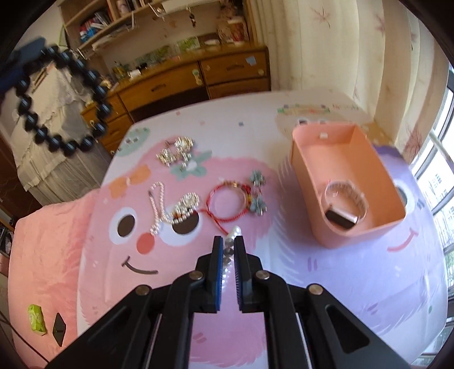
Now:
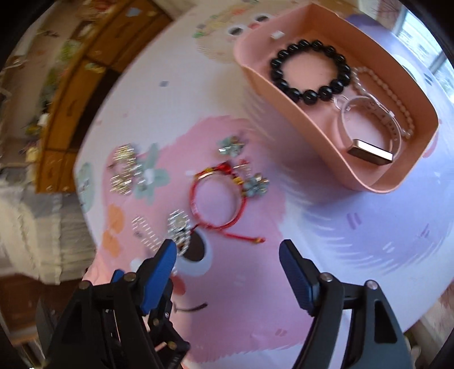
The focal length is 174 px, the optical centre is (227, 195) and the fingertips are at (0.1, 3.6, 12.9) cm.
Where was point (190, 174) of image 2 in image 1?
[221, 180]
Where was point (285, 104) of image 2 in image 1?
[302, 171]
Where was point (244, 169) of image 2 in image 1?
[256, 195]
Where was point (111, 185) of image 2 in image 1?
[159, 153]
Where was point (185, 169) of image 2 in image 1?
[220, 175]
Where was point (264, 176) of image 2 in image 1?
[266, 205]
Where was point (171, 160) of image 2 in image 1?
[214, 166]
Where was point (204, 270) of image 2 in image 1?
[179, 243]
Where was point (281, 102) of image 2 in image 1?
[301, 170]
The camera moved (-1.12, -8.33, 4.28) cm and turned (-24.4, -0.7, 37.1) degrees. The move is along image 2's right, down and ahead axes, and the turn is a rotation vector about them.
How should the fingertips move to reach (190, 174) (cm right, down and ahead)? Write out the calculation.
Match in image 1: (221, 180)
Lens distortion: small
Without the rotation = (221, 180) rotated by (24.4, 0.7, -37.1) degrees = (188, 111)
Parallax in y = 111 - 174 = -63 px
Pixels from centre = 111 - 195 = -84 px
Depth = (focal length × move down - pixels from centre × move ahead) / parallax = (174 × (-8.33) - (-84) × 4.28) / (-63) = (-1449.42 - (-359.52)) / (-63) = -1089.9 / (-63) = 17.3 cm
Right of the camera = (x - centre x) × depth / focal length = (190 - 227) × 17.3 / 174 = -3.7 cm
Down from the camera = (y - centre y) × depth / focal length = (174 - 195) × 17.3 / 174 = -2.1 cm
From the fingertips = (right, down, depth) - fingertips = (-3.7, -2.1, 17.3) - (0.1, 3.6, 12.9) = (-3.8, -5.7, 4.4) cm
Is that point where the fingertips would close? no
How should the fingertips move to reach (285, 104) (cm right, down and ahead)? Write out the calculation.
Match in image 1: (302, 171)
Lens distortion: large, but it mostly cancels out here
Without the rotation = (302, 171) rotated by (24.4, 0.7, -37.1) degrees = (258, 35)
Parallax in y = 35 - 104 = -69 px
Pixels from centre = 35 - 195 = -160 px
Depth = (focal length × move down - pixels from centre × move ahead) / parallax = (174 × (-8.33) - (-160) × 4.28) / (-69) = (-1449.42 - (-684.8)) / (-69) = -764.62 / (-69) = 11.1 cm
Right of the camera ≈ 4.3 cm
Down from the camera ≈ -6.8 cm
From the fingertips = (right, down, depth) - fingertips = (4.3, -6.8, 11.1) - (0.1, 3.6, 12.9) = (4.2, -10.4, -1.8) cm
Is that point where the fingertips would close? no
